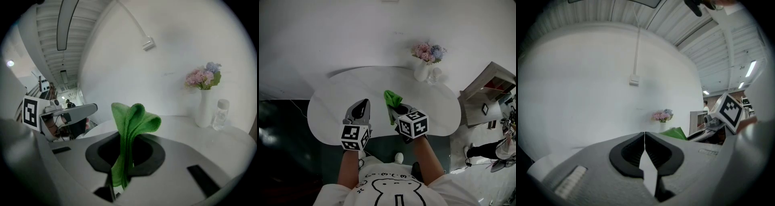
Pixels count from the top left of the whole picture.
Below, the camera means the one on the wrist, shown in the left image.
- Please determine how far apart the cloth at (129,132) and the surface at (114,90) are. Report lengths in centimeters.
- Around 75.2cm.
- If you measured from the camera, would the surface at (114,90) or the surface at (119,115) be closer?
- The surface at (119,115).
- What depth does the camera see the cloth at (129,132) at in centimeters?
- Around 8.0cm.
